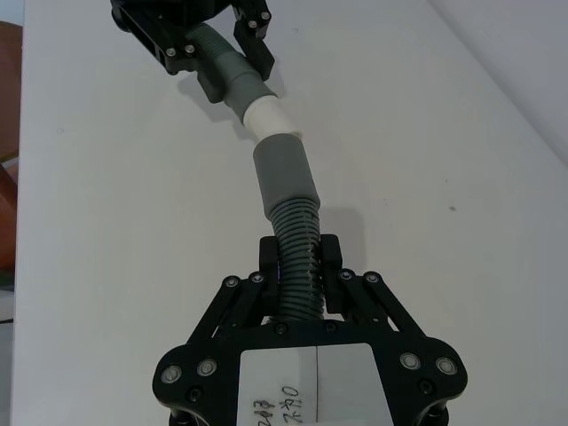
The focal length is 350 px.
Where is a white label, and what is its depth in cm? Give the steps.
Position in the image: (316, 389)
Edge pixels: (240, 384), (381, 384)
Size in the image = 381 - 240 = 141 px
Physical size ≈ 4.1 cm
Depth = focal length × physical size / size in the image = 350 × 4.1 / 141 = 10.2 cm
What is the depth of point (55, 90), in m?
0.363
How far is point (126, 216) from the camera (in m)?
0.296
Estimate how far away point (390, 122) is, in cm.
35.1
